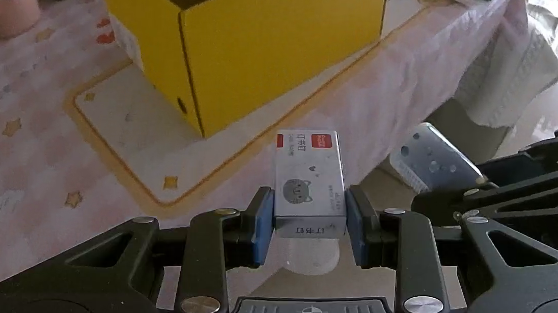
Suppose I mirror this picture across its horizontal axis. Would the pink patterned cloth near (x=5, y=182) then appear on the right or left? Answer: left
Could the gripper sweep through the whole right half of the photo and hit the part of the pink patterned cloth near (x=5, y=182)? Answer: no
